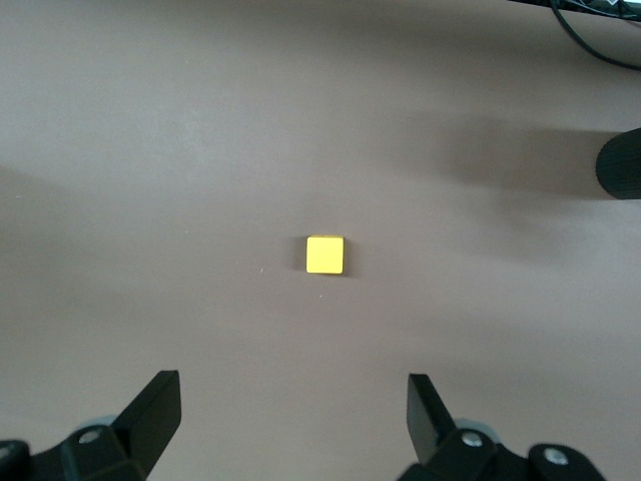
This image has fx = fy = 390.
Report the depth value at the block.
About 0.534 metres.
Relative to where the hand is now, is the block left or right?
Right, judging by the image.
